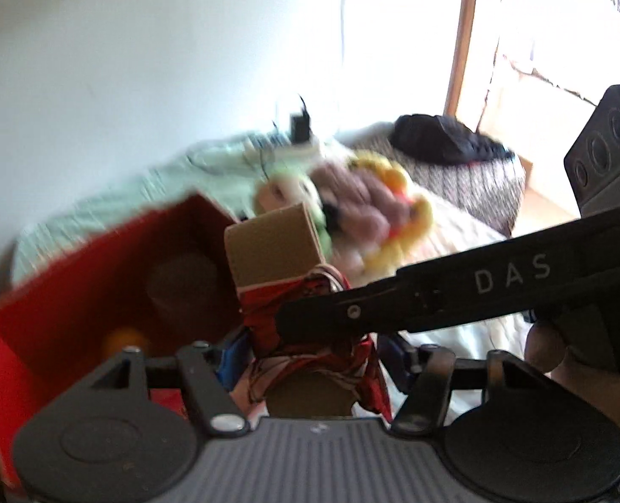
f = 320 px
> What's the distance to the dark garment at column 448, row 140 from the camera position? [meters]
about 0.913 meters
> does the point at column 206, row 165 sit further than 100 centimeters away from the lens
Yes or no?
no
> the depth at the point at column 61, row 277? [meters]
about 0.254 meters
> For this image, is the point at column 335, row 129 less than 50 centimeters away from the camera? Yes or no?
no
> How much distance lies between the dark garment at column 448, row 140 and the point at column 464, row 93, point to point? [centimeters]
about 60.7 centimeters
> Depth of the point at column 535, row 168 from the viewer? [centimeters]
about 194.6 centimeters
